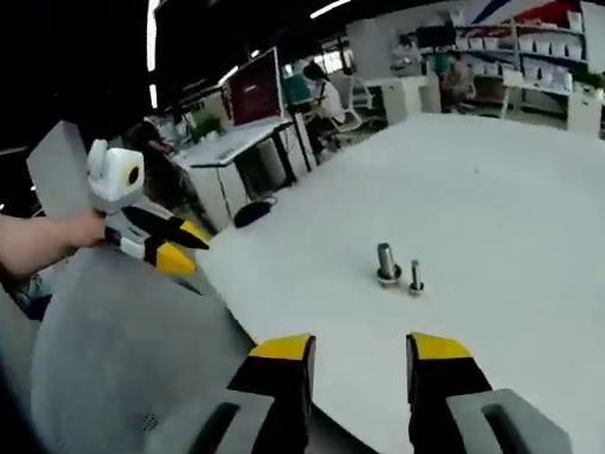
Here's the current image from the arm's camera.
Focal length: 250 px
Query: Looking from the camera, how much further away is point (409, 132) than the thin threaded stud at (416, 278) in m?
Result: 0.601
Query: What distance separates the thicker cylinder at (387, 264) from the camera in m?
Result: 0.314
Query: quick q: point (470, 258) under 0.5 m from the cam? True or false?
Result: True.
